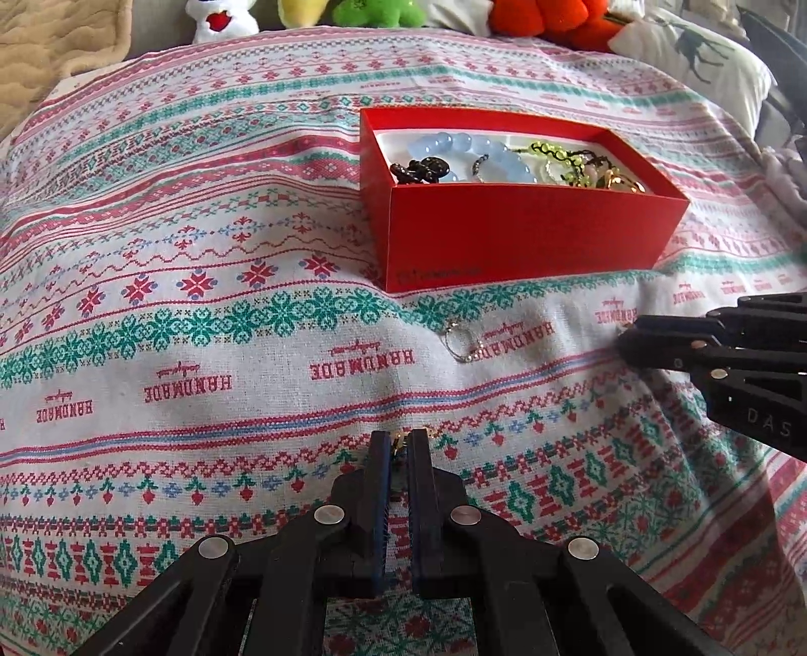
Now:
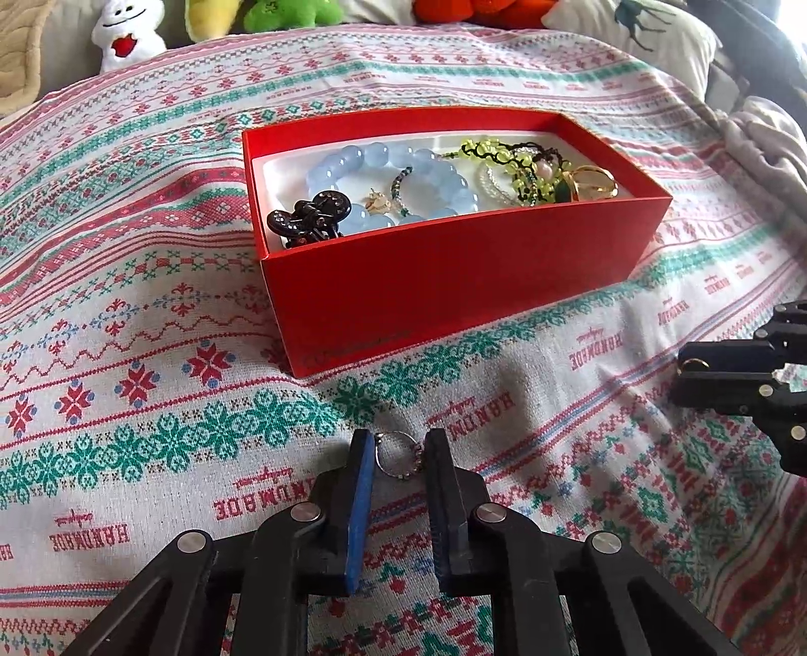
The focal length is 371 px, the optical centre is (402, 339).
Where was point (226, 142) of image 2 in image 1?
[331, 117]
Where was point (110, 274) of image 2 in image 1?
[233, 199]
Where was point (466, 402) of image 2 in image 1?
[516, 325]
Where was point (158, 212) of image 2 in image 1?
[274, 162]
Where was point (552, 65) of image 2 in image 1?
[612, 87]
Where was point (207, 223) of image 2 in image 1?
[316, 177]
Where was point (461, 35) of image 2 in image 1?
[532, 52]
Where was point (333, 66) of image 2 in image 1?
[419, 67]
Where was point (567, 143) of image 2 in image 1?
[612, 153]
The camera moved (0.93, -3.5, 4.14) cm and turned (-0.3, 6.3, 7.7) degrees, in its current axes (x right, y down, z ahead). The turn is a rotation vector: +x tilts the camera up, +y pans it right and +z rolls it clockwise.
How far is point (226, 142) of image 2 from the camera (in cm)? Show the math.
Match in image 1: (331, 117)
Lens distortion: too large to triangulate
Depth ~ 19.6 cm
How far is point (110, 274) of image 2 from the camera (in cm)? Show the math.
Match in image 1: (233, 199)
Lens distortion: too large to triangulate
Depth ~ 13.0 cm
